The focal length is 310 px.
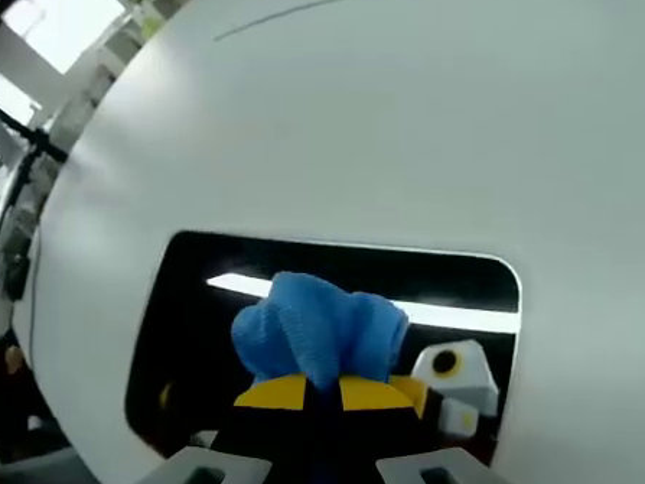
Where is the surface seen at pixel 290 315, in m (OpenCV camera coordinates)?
(-0.012, 0.028, 0.112)

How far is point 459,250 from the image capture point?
5.38 inches

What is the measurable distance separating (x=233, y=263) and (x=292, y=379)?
96 mm

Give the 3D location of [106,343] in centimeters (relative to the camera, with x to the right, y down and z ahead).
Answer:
(-19.4, 9.2, 21.3)

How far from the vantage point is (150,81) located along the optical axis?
43.0 cm

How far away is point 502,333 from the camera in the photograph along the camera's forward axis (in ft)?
0.36

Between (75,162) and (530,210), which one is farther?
(75,162)

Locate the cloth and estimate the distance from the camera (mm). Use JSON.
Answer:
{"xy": [316, 333], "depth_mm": 110}

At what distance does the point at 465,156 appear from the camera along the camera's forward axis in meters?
0.15

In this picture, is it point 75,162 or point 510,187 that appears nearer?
point 510,187

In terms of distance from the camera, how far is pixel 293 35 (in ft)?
0.92

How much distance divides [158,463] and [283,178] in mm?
224

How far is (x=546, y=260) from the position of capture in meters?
0.12

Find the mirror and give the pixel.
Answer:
(191, 320)

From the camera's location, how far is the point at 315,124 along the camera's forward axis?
20.6 centimetres

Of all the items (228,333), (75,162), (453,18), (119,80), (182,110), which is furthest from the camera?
(119,80)

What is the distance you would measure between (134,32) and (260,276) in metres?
4.84

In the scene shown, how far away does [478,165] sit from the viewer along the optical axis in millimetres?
148

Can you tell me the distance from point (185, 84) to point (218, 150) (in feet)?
0.64
